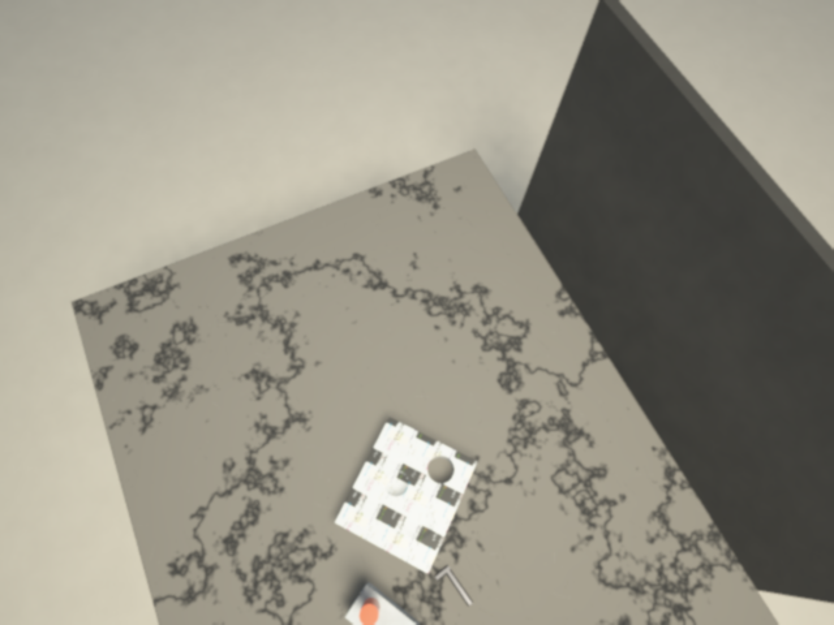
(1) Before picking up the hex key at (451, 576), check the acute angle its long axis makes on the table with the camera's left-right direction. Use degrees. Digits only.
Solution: 54
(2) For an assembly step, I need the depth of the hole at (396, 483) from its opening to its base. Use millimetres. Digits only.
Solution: 12
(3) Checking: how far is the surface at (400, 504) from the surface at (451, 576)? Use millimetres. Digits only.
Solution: 104
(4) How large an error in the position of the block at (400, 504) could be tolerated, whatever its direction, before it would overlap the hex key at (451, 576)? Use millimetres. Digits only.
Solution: 9
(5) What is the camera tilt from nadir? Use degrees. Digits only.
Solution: 22
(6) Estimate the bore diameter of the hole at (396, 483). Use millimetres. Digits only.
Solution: 32
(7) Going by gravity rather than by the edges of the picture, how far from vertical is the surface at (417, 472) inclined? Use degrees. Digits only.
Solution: 90
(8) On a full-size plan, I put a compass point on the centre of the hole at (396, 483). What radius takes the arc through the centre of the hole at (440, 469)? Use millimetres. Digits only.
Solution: 60
